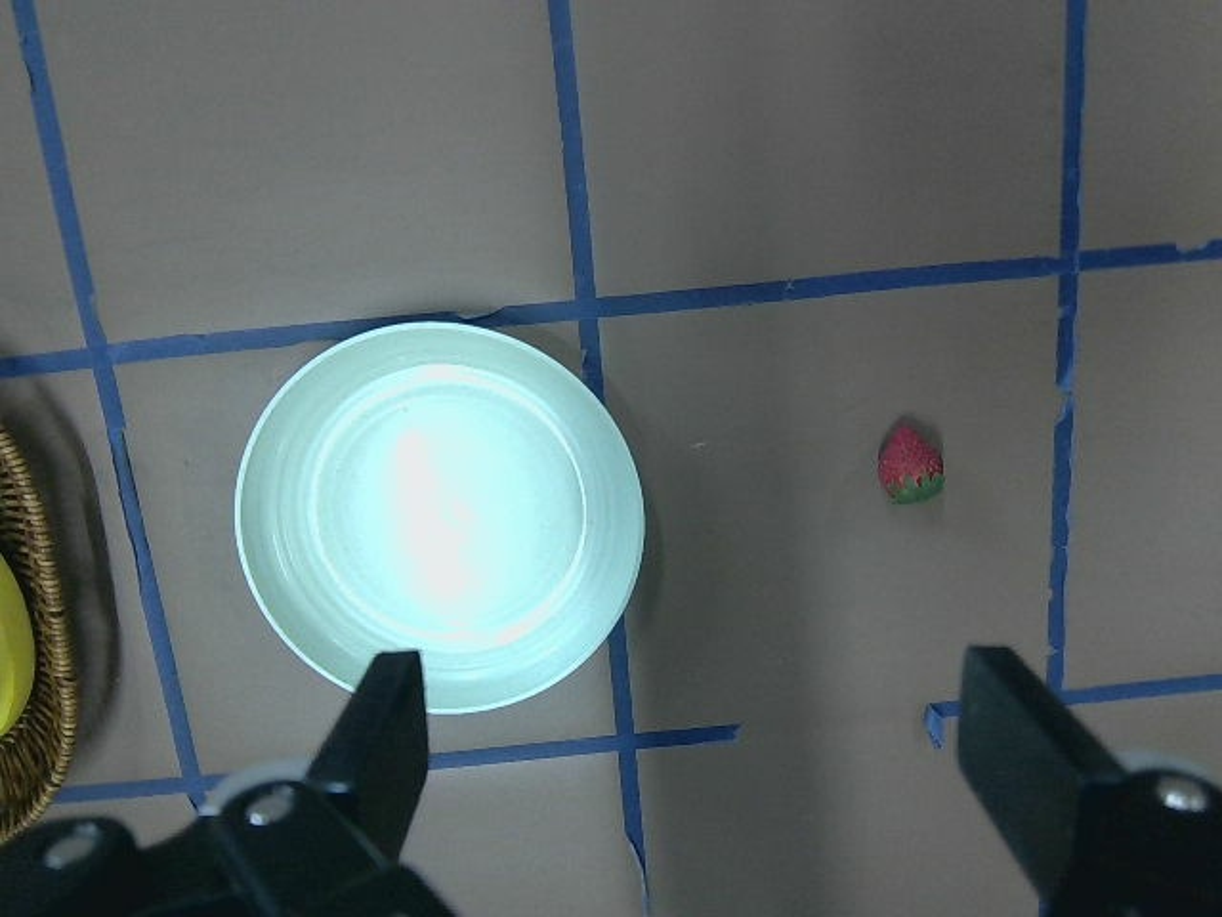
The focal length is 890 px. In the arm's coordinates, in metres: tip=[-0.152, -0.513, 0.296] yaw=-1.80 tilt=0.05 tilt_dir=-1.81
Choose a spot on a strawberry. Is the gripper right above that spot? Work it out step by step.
Strawberry: pixel (909, 463)
Spot straight below the gripper: (631, 411)
Error right in the picture ~ 0.136 m
Error up in the picture ~ -0.026 m
Picture right, in the arm's axes = (cos(yaw), sin(yaw)) = (cos(-1.80), sin(-1.80)) = (-0.227, -0.974)
Picture up, in the arm's axes = (-sin(yaw), cos(yaw)) = (0.974, -0.227)
Move = error right * picture right + error up * picture up = 0.136 * (-0.227, -0.974) + (-0.026) * (0.974, -0.227) = (-0.056, -0.127) m
Goal = tip + move = (-0.152, -0.513) + (-0.056, -0.127) = (-0.208, -0.640) m
Distance to move = sqrt((-0.056)**2 + (-0.127)**2) = 0.139 m
Lined up (within 0.02 m)? 0.139 >= 0.02, so no
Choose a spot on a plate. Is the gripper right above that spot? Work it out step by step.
Plate: pixel (440, 505)
Spot straight below the gripper: (631, 411)
Error right in the picture ~ -0.098 m
Error up in the picture ~ -0.045 m
Picture right, in the arm's axes = (cos(yaw), sin(yaw)) = (cos(-1.80), sin(-1.80)) = (-0.227, -0.974)
Picture up, in the arm's axes = (-sin(yaw), cos(yaw)) = (0.974, -0.227)
Move = error right * picture right + error up * picture up = -0.098 * (-0.227, -0.974) + (-0.045) * (0.974, -0.227) = (-0.022, 0.106) m
Goal = tip + move = (-0.152, -0.513) + (-0.022, 0.106) = (-0.174, -0.407) m
Distance to move = sqrt((-0.022)**2 + 0.106**2) = 0.108 m
Lined up (within 0.02 m)? 0.108 >= 0.02, so no
